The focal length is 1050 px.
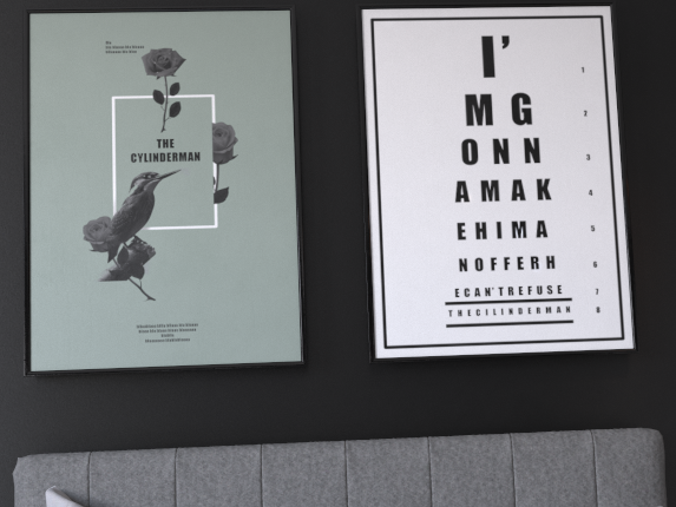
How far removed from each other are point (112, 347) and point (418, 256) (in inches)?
35.8

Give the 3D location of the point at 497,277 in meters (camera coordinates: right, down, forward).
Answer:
(0.47, 0.07, 3.04)

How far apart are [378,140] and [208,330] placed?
2.45 ft

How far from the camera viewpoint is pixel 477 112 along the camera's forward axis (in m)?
3.13

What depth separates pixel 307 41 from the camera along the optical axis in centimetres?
323

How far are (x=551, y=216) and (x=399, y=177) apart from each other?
0.46 m

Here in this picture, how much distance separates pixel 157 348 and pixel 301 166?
68 centimetres

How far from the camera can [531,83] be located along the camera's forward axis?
3.15 m

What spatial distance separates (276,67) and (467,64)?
57 centimetres

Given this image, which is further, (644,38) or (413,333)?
(644,38)

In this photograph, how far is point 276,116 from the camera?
10.3 ft

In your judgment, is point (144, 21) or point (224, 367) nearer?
point (224, 367)

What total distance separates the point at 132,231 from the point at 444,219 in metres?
0.90

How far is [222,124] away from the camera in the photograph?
313 centimetres

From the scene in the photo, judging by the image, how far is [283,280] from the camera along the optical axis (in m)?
3.04

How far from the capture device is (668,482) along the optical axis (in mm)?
2976

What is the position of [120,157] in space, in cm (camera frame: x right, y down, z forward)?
(-62, -27, 311)

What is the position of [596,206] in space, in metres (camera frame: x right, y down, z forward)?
(0.77, -0.14, 3.08)

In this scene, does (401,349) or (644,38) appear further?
(644,38)

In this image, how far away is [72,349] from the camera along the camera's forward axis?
3.01m

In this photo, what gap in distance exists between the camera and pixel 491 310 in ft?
9.91
